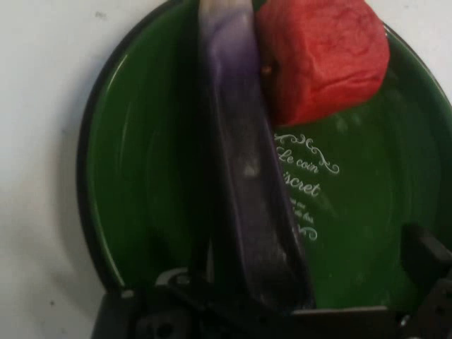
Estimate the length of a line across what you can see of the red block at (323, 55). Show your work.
Physical size ≈ 6.3 cm
Opposite edges: (265, 65), (388, 45)
Apparent size = √((388 - 265)² + (65 - 45)²) = 125 px
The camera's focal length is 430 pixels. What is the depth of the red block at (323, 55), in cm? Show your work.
Distance = focal length · physical size / apparent size = 430 · 6.3 / 125 = 21.7 cm
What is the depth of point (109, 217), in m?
0.199
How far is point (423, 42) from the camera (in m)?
0.317
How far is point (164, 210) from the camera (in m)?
0.225
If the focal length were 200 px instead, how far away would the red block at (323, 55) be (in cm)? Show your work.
Distance = focal length · physical size / apparent size = 200 · 6.3 / 125 = 10.1 cm
